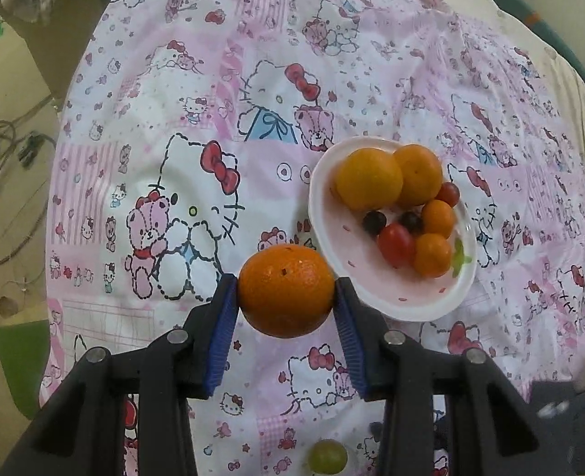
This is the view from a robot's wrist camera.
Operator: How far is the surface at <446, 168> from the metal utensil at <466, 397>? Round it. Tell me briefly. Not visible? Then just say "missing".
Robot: missing
Operator: Can you tell how far the red tomato at <396, 245> is from the camera? No need to be exact. Tell me briefly. Not visible? Then just say "missing".
Robot: The depth of the red tomato at <396, 245> is 241 mm.
Operator: what is distance of the surface at <105, 34> to the camera
No need to be exact. Answer in a sentence.
Robot: The distance between the lens and the surface at <105, 34> is 199 mm.
Operator: Point to a white plate, then give the depth in mm. Not visible? Then just say "missing".
Robot: <402, 299>, 236 mm
Operator: The pink Hello Kitty cloth at <210, 175> is how far from the camera? No need to be exact. Answer in a sentence. Not visible? Then just say "missing".
Robot: The camera depth at the pink Hello Kitty cloth at <210, 175> is 219 mm.
